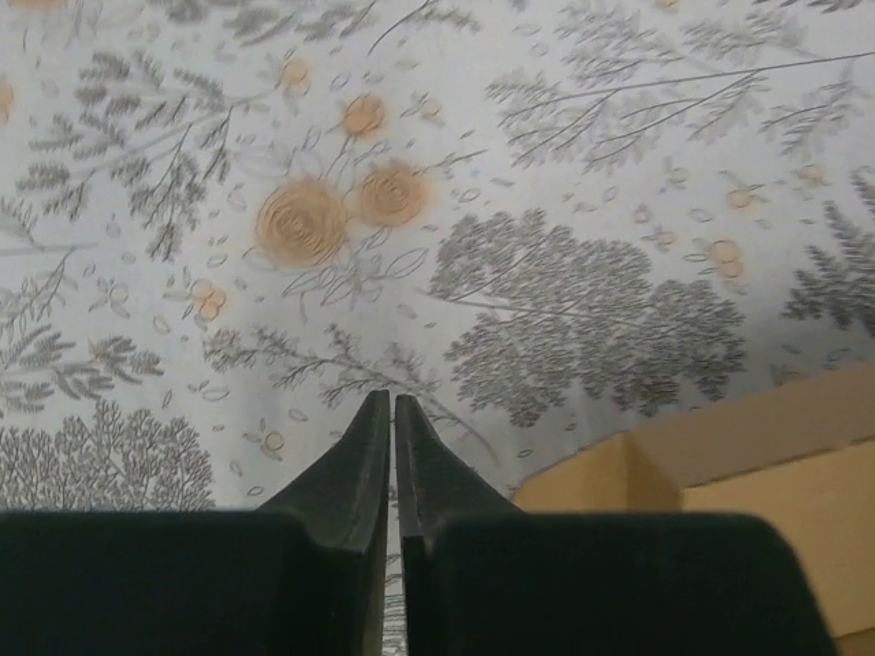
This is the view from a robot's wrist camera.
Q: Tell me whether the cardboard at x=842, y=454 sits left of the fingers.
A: no
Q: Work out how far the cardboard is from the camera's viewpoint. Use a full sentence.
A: The estimated depth of the cardboard from the camera is 138 millimetres.
